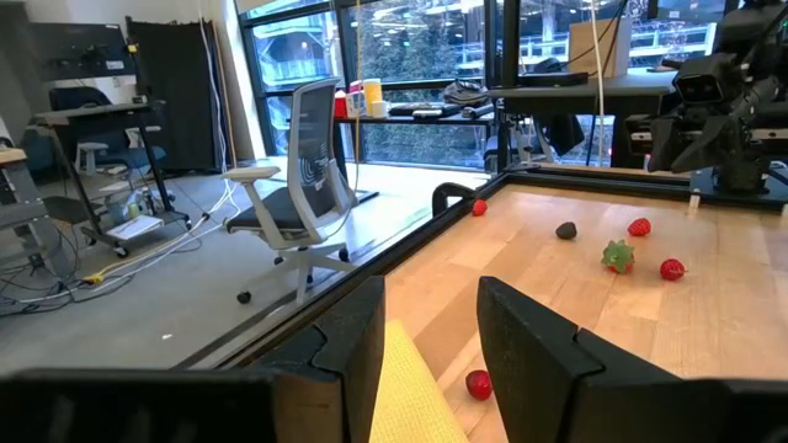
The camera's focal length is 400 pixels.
Operator: If you swept your eyes up from the bottom edge of the picture, which of the red fruit at (477,380) or the strawberry at (619,252) would you come to first?
Robot: the red fruit
Operator: In the camera image, does the red fruit at (477,380) fail to be on the gripper's left?
Robot: yes
Operator: If the red berry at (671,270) tows the red fruit at (477,380) behind it, which way is the pair heading in the image, left or right?
Robot: right
